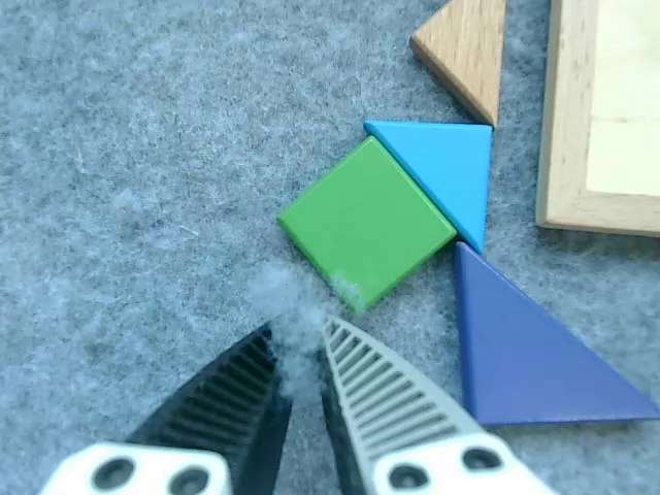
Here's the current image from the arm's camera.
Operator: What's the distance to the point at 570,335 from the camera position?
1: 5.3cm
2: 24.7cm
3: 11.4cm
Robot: 3
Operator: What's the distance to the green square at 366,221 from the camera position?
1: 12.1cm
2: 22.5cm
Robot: 1
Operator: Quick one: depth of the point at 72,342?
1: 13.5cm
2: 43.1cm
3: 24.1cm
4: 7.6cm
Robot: 1
